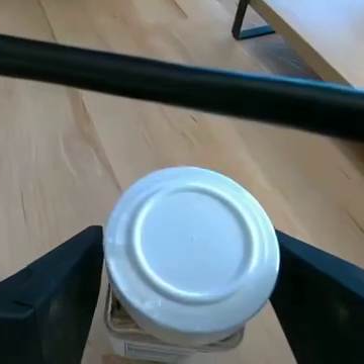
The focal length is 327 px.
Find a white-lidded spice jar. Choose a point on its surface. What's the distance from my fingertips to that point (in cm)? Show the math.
Where the fingertips would meet: at (182, 239), depth ≈ 10.9 cm
White-lidded spice jar: at (191, 253), depth ≈ 8.1 cm
Forward = object depth - fingertip depth = 8.1 - 10.9 = -2.8 cm
Right of the fingertips ≈ 0.0 cm
Down from the fingertips ≈ -0.1 cm
Straight-line distance = √(forward² + right² + down²) = √((-2.8)² + 0.0² + (-0.1)²) = 2.8 cm
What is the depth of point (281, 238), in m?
0.092
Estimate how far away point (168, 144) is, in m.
0.237
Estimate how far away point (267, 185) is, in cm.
22.3
